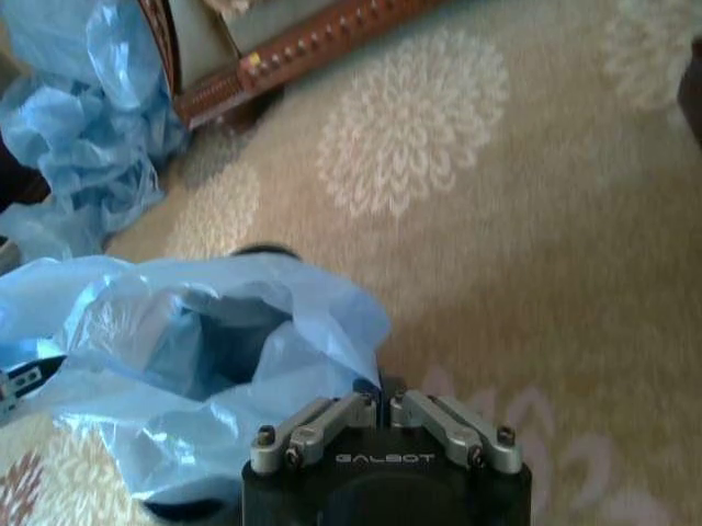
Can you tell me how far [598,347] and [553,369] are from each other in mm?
57

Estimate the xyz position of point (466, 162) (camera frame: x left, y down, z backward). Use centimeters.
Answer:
(-21.0, -15.1, -67.0)

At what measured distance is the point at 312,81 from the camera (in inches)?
41.96

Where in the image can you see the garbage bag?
(187, 351)

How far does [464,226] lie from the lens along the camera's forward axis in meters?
0.61

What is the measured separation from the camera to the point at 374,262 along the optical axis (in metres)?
0.66

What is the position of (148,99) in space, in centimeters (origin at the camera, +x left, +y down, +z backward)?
(63.5, -39.6, -109.4)

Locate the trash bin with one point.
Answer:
(263, 252)

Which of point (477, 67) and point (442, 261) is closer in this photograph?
point (442, 261)

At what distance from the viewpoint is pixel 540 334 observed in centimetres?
48.3

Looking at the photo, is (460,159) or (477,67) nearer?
(460,159)

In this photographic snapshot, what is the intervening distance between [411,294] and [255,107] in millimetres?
780

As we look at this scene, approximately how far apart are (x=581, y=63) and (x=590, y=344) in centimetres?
42.6

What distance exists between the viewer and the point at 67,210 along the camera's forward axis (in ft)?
3.60

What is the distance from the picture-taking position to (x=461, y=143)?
0.70m

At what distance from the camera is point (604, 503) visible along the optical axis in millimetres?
382

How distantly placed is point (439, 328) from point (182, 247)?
29.60 inches

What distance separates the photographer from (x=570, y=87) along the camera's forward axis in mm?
640

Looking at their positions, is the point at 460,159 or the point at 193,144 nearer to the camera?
the point at 460,159
